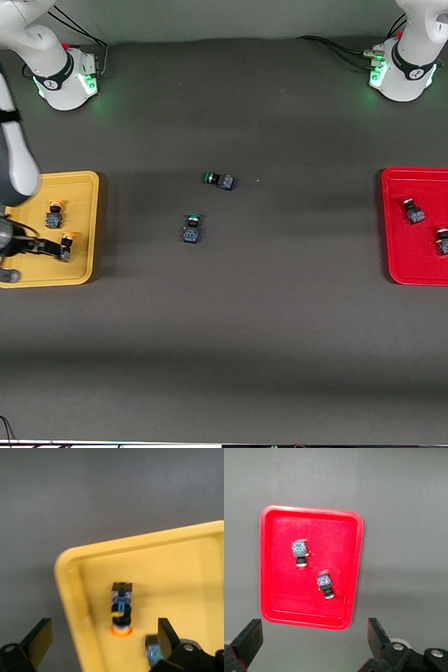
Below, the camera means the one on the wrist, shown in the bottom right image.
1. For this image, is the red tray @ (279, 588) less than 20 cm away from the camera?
no
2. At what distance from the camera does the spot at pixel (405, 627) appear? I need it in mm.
541 mm
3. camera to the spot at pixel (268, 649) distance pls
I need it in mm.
575 mm
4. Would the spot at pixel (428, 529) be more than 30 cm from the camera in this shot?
yes
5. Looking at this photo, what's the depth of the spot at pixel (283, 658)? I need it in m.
0.581 m
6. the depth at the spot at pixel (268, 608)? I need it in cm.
53.3 cm
